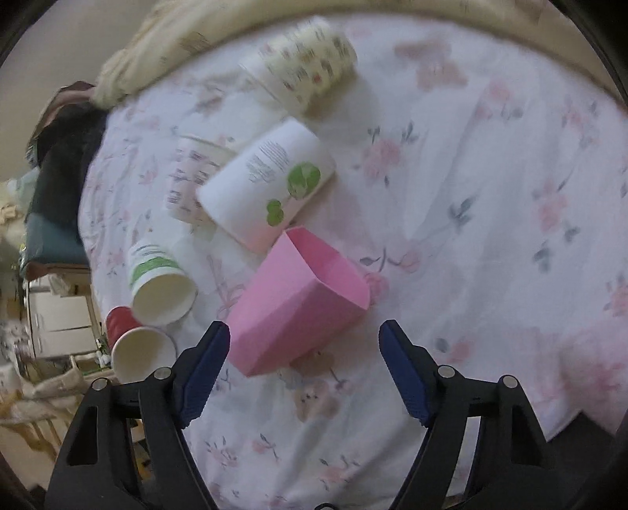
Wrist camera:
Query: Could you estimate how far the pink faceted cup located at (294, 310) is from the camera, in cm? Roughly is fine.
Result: Approx. 12 centimetres
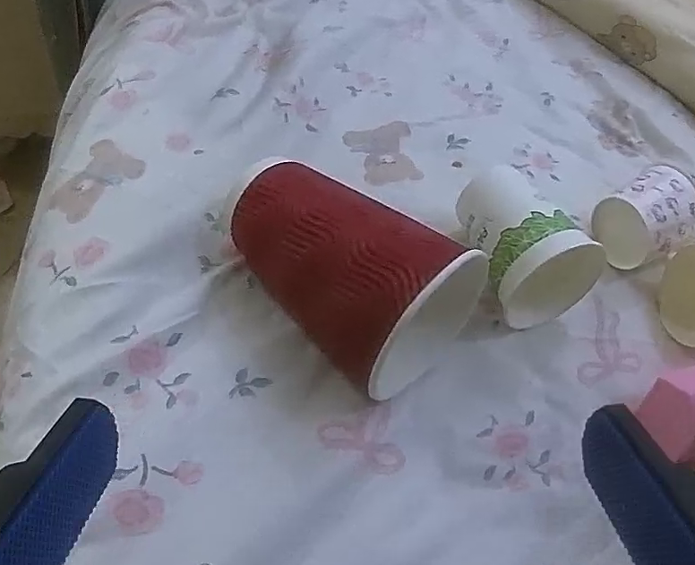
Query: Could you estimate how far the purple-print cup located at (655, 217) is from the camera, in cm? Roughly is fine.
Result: Approx. 32 centimetres
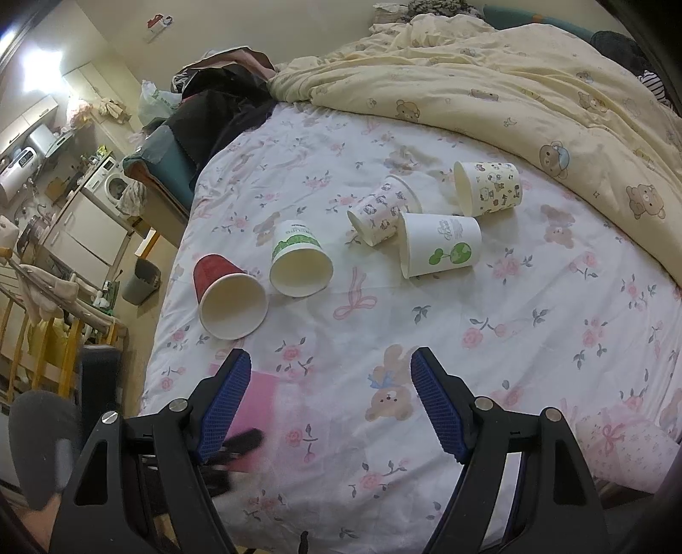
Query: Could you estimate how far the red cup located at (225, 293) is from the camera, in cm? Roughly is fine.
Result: Approx. 28 centimetres
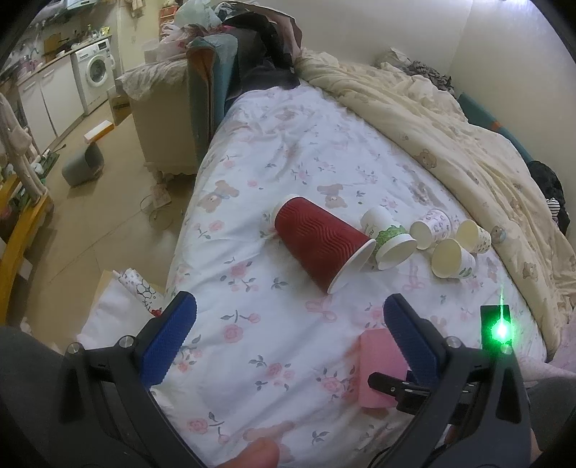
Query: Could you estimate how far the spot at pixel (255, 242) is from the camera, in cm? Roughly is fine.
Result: Approx. 30 centimetres
